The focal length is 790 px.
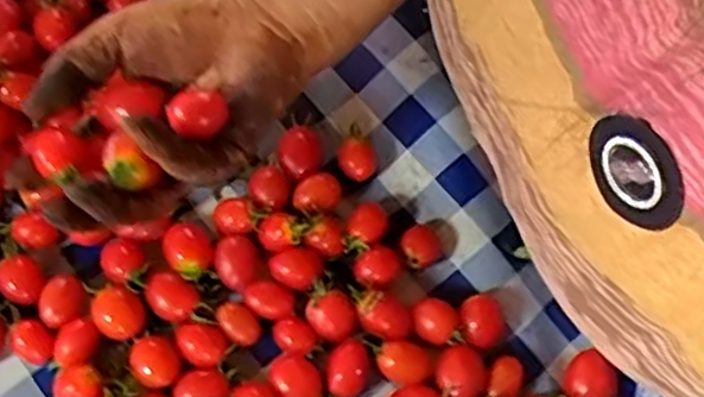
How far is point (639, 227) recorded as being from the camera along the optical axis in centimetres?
23.7

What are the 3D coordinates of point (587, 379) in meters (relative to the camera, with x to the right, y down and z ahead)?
(0.125, 0.097, 0.424)

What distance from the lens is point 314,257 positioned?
43.2cm

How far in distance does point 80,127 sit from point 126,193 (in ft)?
0.16

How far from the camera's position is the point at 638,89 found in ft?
0.76

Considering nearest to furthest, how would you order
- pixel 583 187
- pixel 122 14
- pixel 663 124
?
pixel 663 124
pixel 583 187
pixel 122 14

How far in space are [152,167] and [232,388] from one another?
5.23 inches

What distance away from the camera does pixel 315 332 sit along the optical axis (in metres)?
0.42

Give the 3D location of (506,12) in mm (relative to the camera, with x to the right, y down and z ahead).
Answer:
(54, -65, 279)

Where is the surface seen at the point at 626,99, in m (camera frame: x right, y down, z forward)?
(0.081, -0.029, 0.236)

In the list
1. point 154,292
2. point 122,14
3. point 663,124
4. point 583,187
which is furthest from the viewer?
point 154,292

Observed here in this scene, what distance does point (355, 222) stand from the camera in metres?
0.44

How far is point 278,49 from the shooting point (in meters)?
0.35

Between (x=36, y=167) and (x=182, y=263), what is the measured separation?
10.6cm

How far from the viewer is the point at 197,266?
42.0cm

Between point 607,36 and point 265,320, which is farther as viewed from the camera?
point 265,320

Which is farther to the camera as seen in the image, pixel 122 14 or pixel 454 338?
pixel 454 338

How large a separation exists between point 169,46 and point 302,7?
0.205 ft

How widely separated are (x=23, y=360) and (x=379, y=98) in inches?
9.93

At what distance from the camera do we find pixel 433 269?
45.0cm

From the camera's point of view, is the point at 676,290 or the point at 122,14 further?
the point at 122,14

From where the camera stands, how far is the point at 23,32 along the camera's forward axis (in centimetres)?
44.7

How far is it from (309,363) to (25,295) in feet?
0.51
